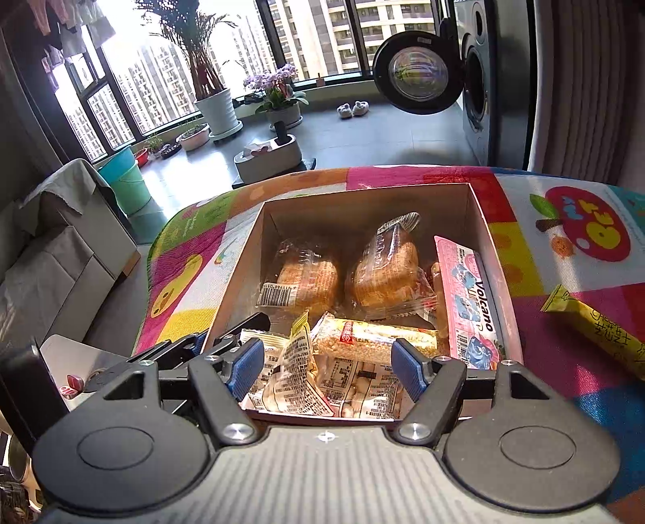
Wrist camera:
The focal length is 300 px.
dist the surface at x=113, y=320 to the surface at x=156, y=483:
1.43 m.
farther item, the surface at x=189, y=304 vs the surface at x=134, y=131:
The surface at x=134, y=131.
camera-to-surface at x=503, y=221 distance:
0.29 m.
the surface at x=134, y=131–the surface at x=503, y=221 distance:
3.92 m.
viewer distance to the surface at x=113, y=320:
1.10 m.
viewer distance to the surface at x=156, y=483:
0.04 m.
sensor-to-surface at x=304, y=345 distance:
0.19 m.
